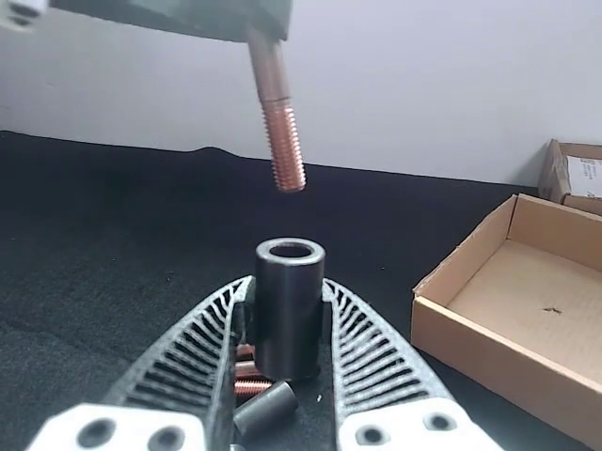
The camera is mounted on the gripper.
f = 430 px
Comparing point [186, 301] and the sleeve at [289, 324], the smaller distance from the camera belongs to the sleeve at [289, 324].
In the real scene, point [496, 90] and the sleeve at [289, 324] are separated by 0.367 m, point to point.
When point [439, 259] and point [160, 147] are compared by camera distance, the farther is point [160, 147].
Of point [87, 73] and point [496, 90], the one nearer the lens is point [496, 90].
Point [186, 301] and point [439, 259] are 0.201 m apart.
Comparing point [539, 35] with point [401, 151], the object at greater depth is point [401, 151].
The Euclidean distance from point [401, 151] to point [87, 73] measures 0.396 m.
